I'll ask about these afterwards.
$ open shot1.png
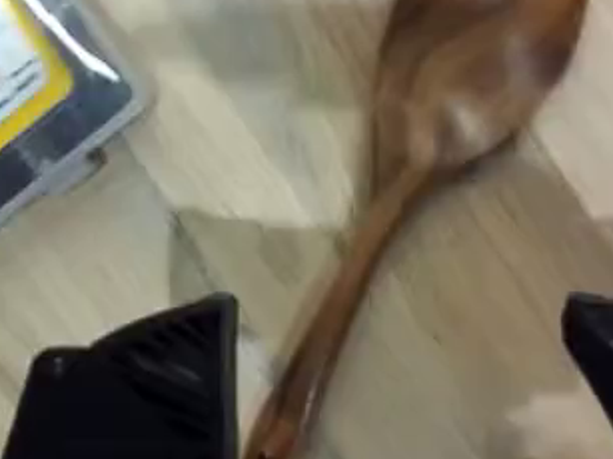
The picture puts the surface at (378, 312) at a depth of 12.1 inches.
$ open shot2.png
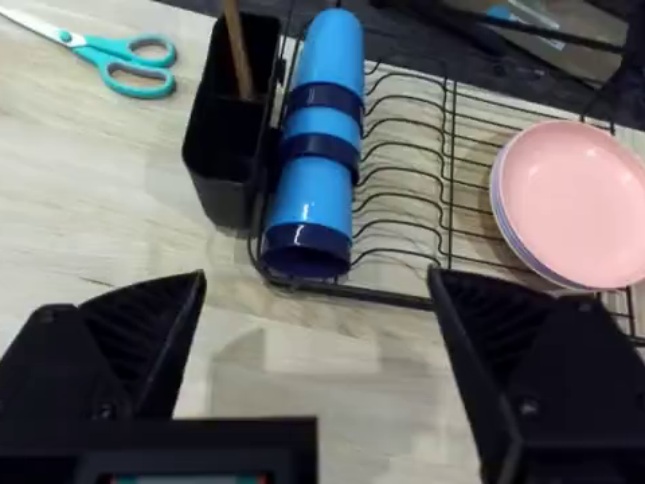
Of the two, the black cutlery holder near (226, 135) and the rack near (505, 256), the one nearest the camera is the black cutlery holder.
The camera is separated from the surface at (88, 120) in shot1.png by 10.6 inches.
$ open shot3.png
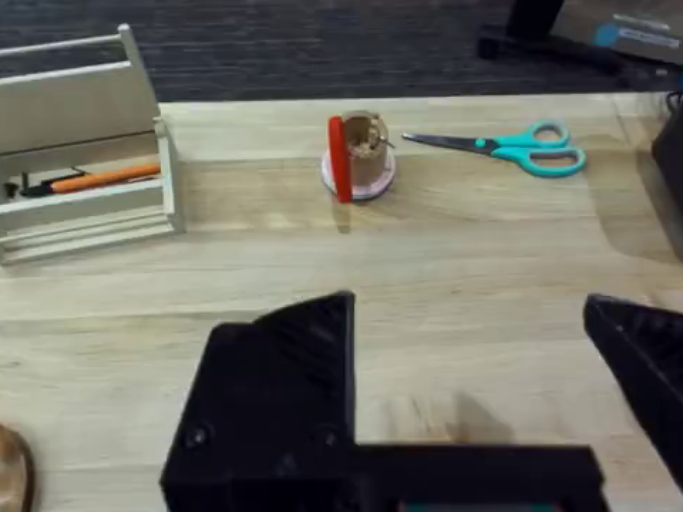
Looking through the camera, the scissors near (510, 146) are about 23.1 inches away.
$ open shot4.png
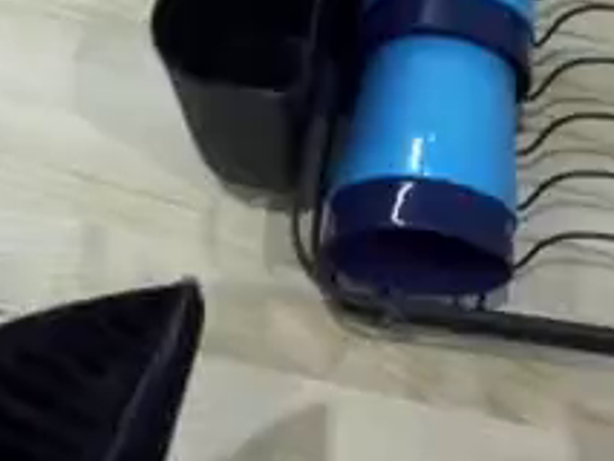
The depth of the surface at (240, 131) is 15.1 inches.
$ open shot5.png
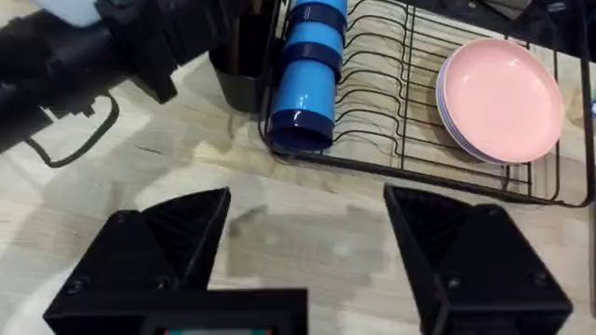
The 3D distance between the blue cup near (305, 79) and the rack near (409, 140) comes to 7.4 inches.
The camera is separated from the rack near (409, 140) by 18.7 inches.
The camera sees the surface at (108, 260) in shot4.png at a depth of 18.0 inches.
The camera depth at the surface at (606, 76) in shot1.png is 11.9 inches.
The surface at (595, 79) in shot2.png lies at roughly 67.4 inches from the camera.
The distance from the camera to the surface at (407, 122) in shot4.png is 15.3 inches.
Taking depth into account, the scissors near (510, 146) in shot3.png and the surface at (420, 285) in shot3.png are 7.9 inches apart.
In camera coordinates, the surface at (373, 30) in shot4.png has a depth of 16.4 inches.
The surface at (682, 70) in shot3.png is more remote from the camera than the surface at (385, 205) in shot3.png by 49.4 inches.
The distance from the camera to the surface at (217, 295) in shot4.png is 17.9 inches.
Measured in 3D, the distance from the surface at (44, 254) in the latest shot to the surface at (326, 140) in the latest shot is 13.2 inches.
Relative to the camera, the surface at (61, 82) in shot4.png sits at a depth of 19.0 inches.
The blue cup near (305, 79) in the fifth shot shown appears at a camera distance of 14.6 inches.
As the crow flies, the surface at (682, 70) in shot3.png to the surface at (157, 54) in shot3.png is 73.3 inches.
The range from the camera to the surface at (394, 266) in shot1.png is 12.0 inches.
